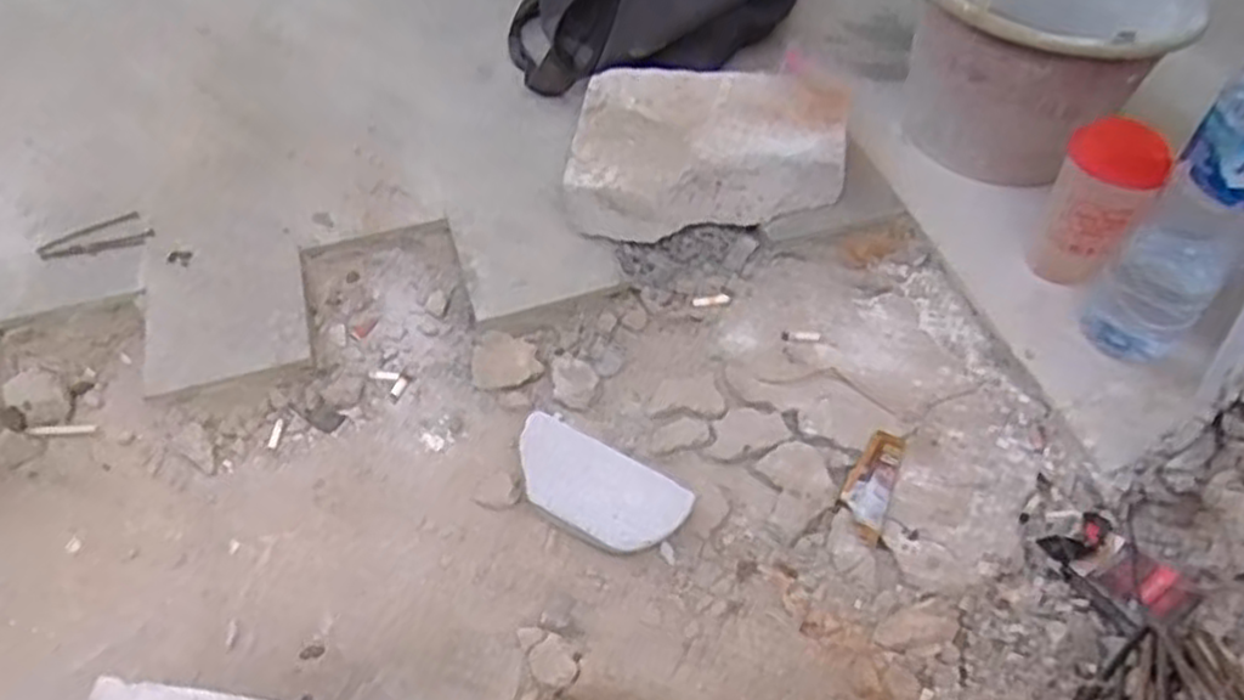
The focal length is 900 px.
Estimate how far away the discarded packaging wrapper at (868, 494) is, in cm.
75.8
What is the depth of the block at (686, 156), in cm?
94.8
